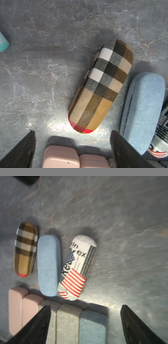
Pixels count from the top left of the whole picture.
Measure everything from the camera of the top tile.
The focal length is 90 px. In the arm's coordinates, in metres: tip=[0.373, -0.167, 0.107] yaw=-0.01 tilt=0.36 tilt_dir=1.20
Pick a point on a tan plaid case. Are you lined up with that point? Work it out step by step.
Tan plaid case: at (101, 87)
Spot straight below the gripper: (64, 103)
Error right in the picture ≈ 0.054 m
Error up in the picture ≈ 0.037 m
Picture right, in the arm's axes = (cos(yaw), sin(yaw)) = (cos(-0.01), sin(-0.01)) = (1.000, -0.010)
Picture up, in the arm's axes = (-sin(yaw), cos(yaw)) = (0.010, 1.000)
Move = error right · picture right + error up · picture up = 0.054 · (1.000, -0.010) + 0.037 · (0.010, 1.000) = (0.054, 0.036) m
Target = tip + move = (0.373, -0.167) + (0.054, 0.036) = (0.427, -0.131) m
Length of the move = √(0.054² + 0.036²) = 0.065 m
Lined up (within 0.02 m)? 0.065 ≥ 0.02, so no
